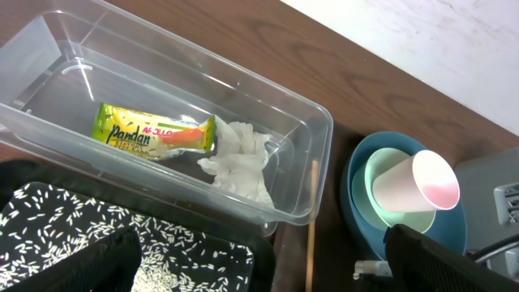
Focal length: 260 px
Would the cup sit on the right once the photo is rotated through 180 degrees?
no
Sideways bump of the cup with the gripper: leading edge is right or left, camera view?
right
